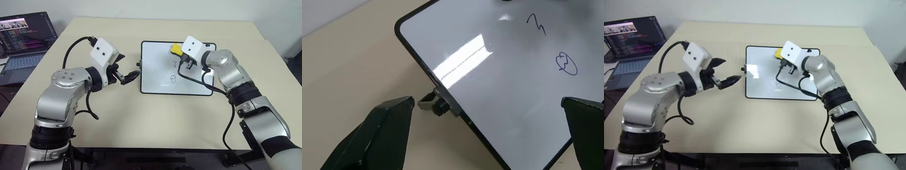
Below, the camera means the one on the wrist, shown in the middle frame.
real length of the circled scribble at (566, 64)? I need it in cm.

It comes to about 3.0 centimetres.

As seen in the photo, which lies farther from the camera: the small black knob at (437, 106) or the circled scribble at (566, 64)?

The circled scribble, it's more distant.

